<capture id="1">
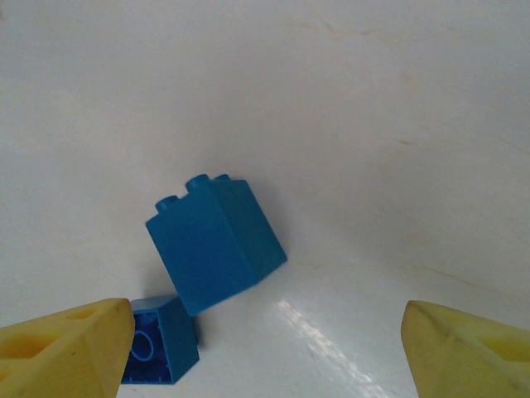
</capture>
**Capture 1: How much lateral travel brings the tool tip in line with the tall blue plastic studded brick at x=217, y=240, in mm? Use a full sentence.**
I need to move sideways to line up with the tall blue plastic studded brick at x=217, y=240, and the move is 17 millimeters to the left.

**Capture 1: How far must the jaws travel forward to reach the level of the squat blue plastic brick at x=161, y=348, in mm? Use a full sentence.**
Projected onto the approach axis, the distance from the fingertips to the squat blue plastic brick at x=161, y=348 comes to 25 millimeters.

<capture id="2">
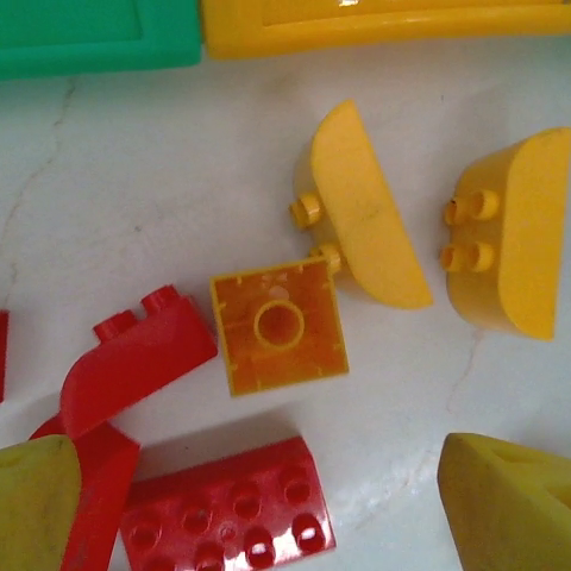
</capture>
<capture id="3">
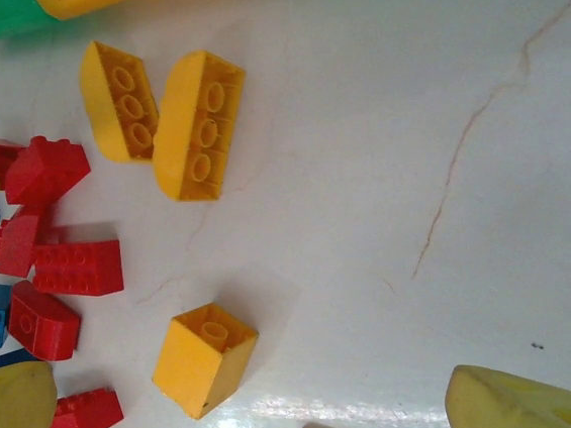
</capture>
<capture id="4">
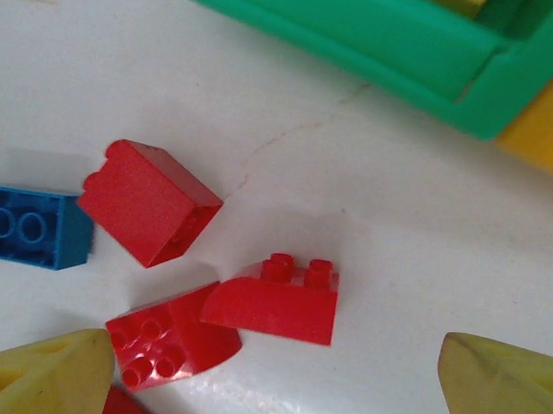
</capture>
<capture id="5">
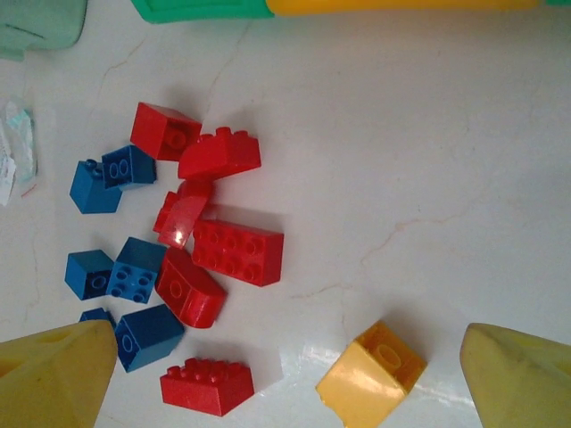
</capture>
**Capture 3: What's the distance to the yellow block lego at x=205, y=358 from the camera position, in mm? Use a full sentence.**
The yellow block lego at x=205, y=358 appears at a camera distance of 174 millimeters.

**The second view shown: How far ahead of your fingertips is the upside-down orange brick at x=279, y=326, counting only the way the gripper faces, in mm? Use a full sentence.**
Along where the gripper points, the separation between its tips and the upside-down orange brick at x=279, y=326 is 39 millimeters.

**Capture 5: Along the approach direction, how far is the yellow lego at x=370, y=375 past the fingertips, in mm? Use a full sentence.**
Along the tool axis, the yellow lego at x=370, y=375 sits beyond the tool tip by 40 millimeters.

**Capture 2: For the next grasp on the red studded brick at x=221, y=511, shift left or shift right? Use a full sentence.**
With respect to the fingers, the red studded brick at x=221, y=511 is located on the left.

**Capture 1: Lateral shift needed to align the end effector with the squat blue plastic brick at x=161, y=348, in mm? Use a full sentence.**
The TCP must translate sideways to align with the squat blue plastic brick at x=161, y=348, by 45 millimeters to the left.

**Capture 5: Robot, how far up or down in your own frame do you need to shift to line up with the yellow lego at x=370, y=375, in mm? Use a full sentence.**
The vertical component of the yellow lego at x=370, y=375's offset from the gripper axis, in the wrist image, is 64 millimeters down.

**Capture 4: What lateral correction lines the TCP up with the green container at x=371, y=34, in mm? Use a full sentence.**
The off-center distance of the green container at x=371, y=34 from the gripper centerline is 28 millimeters to the right.

